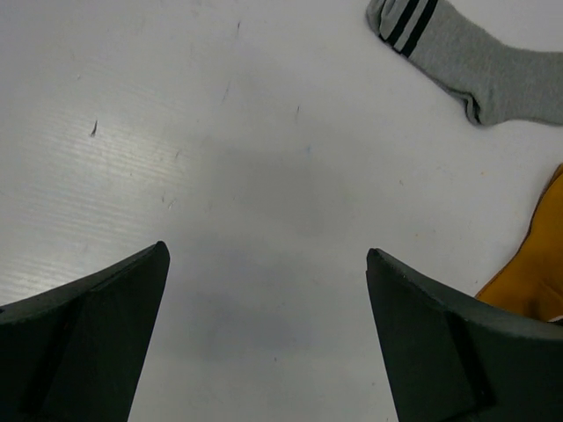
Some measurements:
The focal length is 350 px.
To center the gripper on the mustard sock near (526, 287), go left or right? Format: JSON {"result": "right"}
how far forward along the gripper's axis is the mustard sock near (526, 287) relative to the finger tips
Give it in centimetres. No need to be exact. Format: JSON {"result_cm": 10}
